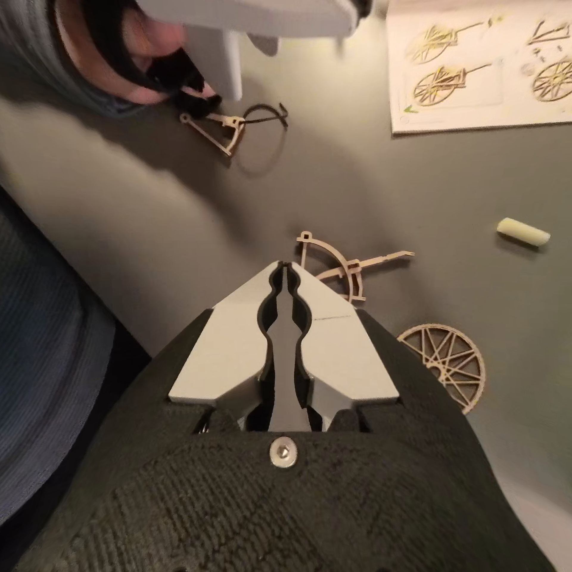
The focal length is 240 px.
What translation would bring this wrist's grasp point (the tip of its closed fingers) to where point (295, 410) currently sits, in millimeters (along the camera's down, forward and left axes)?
(101, 15, -7)

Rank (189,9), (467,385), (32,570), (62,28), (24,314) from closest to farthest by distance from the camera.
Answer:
(32,570) < (189,9) < (62,28) < (467,385) < (24,314)

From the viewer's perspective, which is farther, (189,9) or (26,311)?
(26,311)

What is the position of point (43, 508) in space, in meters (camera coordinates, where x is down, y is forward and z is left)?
(0.205, 0.221, 0.223)

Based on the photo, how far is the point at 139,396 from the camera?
65 millimetres

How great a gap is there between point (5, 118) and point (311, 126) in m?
0.235

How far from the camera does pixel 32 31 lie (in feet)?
0.446

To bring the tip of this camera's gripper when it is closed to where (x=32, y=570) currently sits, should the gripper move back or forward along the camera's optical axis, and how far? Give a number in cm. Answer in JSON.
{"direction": "back", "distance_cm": 11.4}

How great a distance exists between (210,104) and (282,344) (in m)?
0.178

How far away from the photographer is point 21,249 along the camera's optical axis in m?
0.195

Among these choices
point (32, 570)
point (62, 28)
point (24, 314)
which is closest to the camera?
point (32, 570)

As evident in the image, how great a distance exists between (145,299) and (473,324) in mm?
232

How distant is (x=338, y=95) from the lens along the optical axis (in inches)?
6.83

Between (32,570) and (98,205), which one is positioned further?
(98,205)

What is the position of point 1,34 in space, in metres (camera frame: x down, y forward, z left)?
(-0.157, 0.150, 0.177)

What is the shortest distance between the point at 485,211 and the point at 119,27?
21.5cm

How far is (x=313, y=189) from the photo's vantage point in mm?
173

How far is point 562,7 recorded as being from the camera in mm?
167

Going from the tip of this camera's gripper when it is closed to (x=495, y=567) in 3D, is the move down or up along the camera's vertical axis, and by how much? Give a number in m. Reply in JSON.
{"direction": "down", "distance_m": 0.057}

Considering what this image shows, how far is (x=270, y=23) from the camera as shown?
0.065m

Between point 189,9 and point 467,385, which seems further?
point 467,385

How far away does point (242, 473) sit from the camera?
4.7 centimetres

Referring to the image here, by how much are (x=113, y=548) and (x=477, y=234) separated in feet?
0.718

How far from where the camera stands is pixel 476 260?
165mm

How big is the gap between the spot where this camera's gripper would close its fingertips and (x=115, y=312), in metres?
0.130

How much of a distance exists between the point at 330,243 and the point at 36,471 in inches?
12.13

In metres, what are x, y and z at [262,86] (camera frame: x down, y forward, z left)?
(-0.147, 0.177, 0.017)
